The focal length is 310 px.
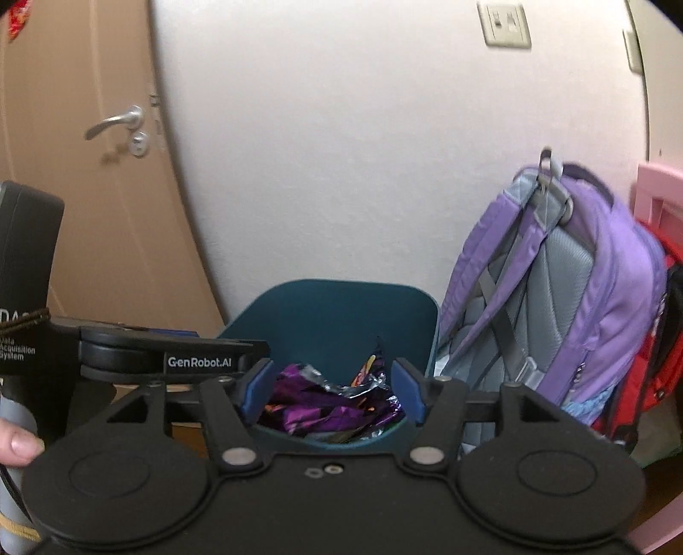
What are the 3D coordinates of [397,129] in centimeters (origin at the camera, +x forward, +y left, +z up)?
(50.3, -10.5, 28.0)

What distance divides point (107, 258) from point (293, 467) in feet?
2.894

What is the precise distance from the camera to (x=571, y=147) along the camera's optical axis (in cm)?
40.5

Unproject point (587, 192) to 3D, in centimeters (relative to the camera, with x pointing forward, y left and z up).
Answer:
(25.0, -26.7, 10.4)

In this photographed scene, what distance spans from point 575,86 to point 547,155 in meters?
0.242

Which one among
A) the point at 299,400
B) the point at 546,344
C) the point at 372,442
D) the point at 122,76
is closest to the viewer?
the point at 372,442

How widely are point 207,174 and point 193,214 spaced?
120 millimetres

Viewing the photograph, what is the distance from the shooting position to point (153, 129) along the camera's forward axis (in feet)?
1.719

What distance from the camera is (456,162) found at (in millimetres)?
500

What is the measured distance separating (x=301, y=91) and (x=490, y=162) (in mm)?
367

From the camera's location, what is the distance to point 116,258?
0.686 meters

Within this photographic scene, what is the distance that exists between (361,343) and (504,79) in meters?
0.494

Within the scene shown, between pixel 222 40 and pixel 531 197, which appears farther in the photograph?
pixel 222 40

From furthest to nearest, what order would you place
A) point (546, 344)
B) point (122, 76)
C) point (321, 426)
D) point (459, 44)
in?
point (122, 76), point (459, 44), point (546, 344), point (321, 426)

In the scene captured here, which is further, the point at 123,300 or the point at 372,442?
the point at 123,300

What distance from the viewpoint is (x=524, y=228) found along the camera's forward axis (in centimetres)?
35.0

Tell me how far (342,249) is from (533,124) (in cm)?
45.4

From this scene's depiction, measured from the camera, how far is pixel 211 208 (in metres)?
0.706

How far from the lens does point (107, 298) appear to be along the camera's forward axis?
0.755 metres

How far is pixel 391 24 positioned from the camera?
399 millimetres

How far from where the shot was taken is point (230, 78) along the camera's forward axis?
0.524 metres

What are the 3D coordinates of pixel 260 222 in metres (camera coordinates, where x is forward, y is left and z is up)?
(0.689, 0.172, 0.149)

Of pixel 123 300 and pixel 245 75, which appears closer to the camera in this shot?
pixel 245 75
